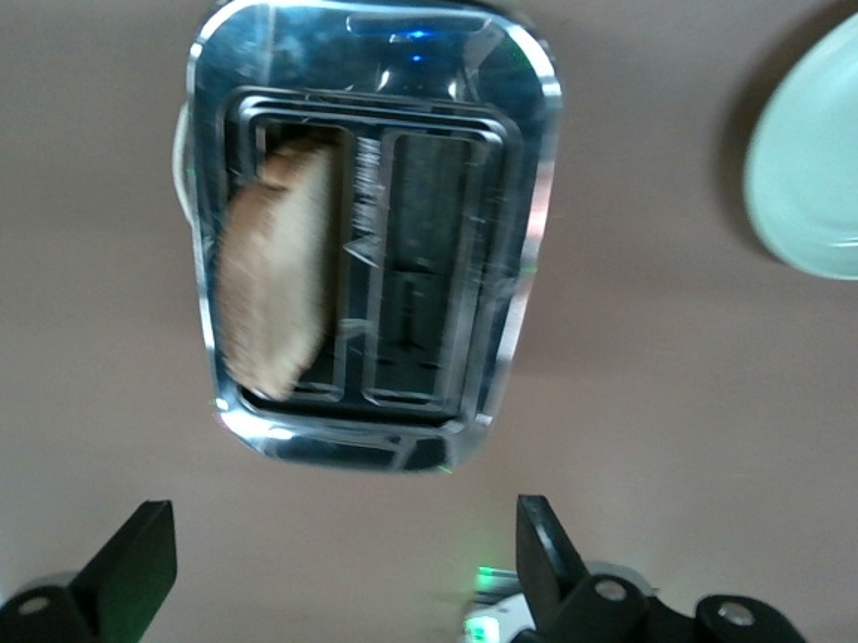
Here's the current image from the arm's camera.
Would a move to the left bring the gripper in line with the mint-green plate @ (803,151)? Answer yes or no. No.
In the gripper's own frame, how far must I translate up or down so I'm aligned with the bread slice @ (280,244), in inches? Shift 3 inches up.
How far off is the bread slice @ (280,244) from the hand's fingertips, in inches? approx 4 inches
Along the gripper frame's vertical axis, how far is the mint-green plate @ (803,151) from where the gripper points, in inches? It's 5 inches up in the gripper's frame.
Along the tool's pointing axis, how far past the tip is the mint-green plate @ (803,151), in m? Roughly 0.24 meters ahead of the tips.
